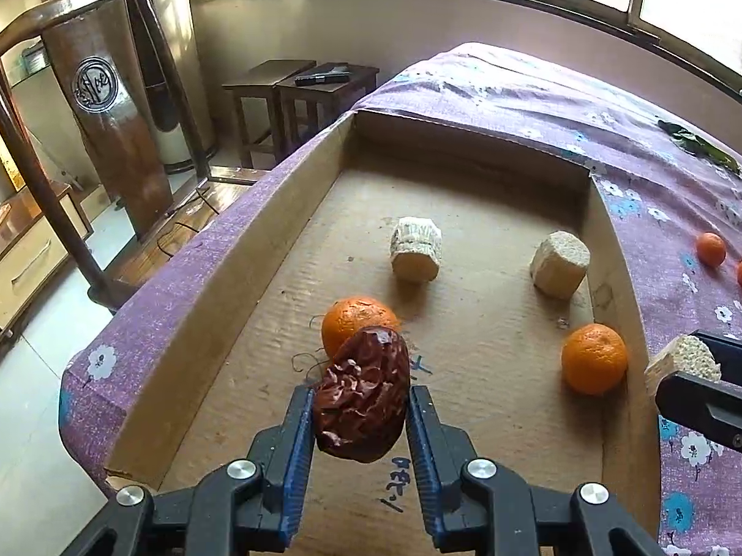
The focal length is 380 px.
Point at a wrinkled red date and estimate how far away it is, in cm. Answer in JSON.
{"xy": [360, 395], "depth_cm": 10.7}
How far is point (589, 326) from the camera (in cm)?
16.2
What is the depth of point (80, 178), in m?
1.426
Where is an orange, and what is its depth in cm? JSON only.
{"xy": [595, 354], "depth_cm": 15.0}
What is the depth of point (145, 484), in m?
0.121
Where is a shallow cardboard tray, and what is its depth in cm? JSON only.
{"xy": [486, 337], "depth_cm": 18.9}
